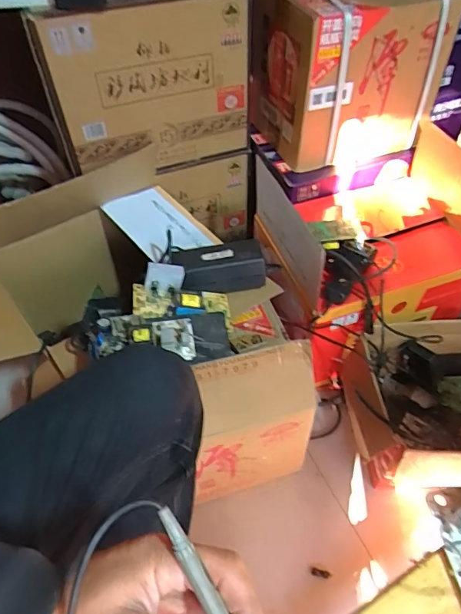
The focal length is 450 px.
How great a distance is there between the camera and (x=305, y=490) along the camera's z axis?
2.791 ft

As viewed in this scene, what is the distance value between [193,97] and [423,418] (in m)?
0.783

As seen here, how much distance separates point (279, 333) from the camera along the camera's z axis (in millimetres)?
722

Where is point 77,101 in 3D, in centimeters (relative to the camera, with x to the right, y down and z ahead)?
(-27.9, -37.7, 85.7)

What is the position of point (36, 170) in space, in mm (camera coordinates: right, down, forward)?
(-477, -337, 1148)

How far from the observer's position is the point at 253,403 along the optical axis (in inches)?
24.48

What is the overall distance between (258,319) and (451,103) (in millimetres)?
911

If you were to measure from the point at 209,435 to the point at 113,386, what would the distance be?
20.9cm

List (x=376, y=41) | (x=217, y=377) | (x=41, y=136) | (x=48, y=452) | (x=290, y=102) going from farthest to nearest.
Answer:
(x=41, y=136) > (x=290, y=102) > (x=376, y=41) > (x=217, y=377) > (x=48, y=452)

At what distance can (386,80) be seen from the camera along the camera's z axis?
868 mm

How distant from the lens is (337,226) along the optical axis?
2.737 ft

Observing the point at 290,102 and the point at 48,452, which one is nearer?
the point at 48,452

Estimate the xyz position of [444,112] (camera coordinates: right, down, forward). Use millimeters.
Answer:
(577, -523, 1213)

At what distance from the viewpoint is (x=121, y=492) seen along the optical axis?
45.6cm

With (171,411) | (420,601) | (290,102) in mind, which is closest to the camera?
(420,601)

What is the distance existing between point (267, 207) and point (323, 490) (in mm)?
553

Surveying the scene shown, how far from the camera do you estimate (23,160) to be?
1.151 metres

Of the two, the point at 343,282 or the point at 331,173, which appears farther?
the point at 331,173

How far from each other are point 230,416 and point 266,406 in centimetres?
5.3

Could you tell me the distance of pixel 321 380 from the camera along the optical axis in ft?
3.229

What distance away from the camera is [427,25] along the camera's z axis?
796 millimetres

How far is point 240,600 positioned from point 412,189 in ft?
3.046

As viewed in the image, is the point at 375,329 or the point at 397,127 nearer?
the point at 375,329
